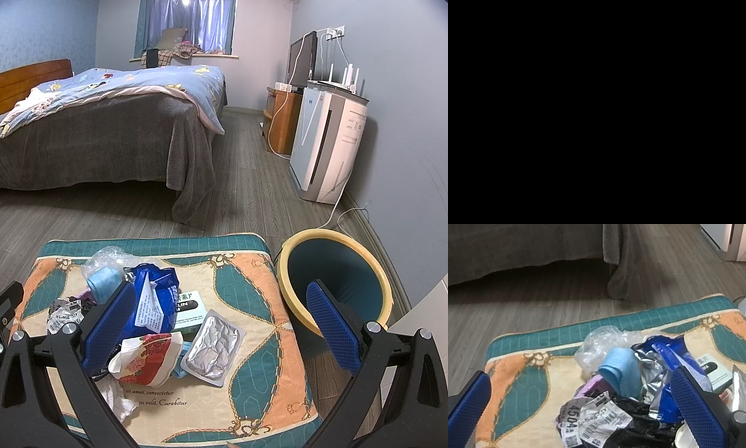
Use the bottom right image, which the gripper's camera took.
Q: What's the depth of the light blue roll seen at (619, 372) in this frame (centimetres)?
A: approx. 27.7 cm
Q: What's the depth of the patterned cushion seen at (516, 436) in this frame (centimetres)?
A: approx. 27.3 cm
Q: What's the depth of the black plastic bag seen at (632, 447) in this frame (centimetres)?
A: approx. 20.3 cm
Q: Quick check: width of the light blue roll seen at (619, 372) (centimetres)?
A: approx. 4.9 cm
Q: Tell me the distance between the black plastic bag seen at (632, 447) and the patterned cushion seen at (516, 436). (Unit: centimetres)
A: approx. 16.8 cm
